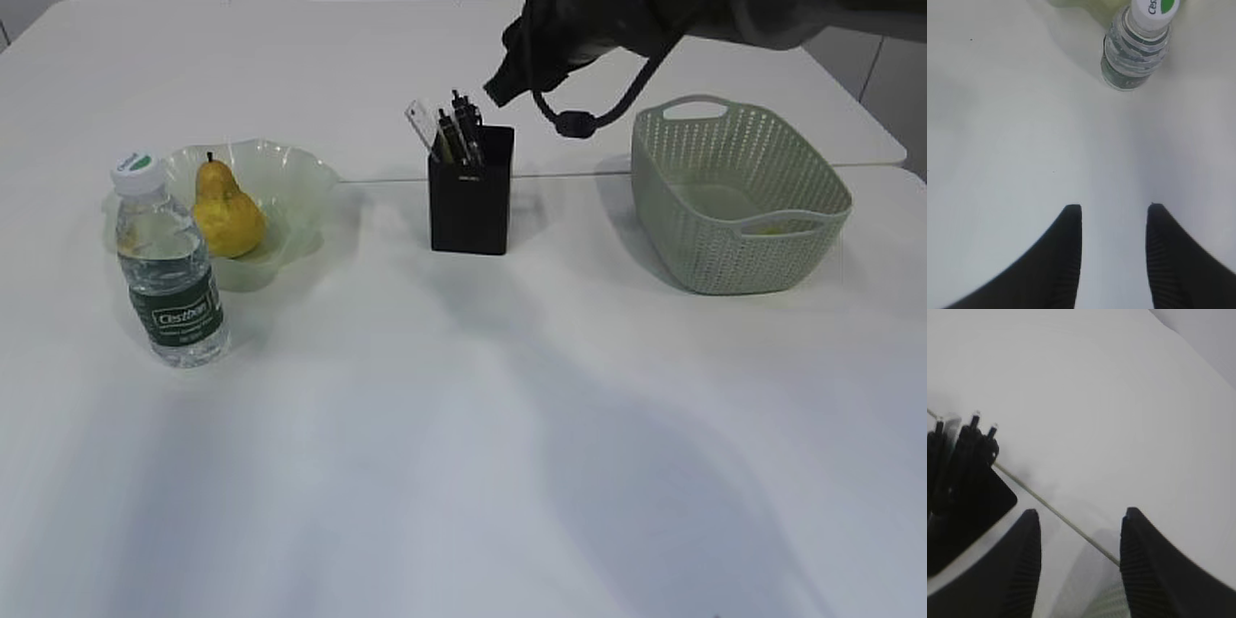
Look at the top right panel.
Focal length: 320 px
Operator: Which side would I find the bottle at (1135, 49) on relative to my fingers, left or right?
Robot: right
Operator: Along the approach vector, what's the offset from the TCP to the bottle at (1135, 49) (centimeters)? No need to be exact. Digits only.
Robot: 18
